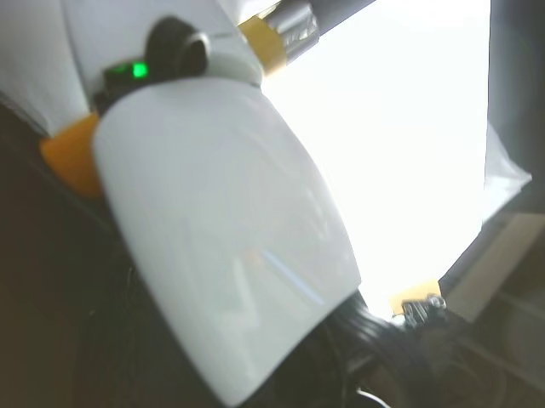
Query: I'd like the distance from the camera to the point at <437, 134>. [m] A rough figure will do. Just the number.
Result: 0.46
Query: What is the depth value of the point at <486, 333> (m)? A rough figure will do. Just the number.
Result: 1.79
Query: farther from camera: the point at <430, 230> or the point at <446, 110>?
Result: point at <430, 230>
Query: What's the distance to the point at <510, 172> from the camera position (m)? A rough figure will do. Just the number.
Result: 0.61
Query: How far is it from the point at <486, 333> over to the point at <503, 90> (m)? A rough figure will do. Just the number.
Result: 1.85
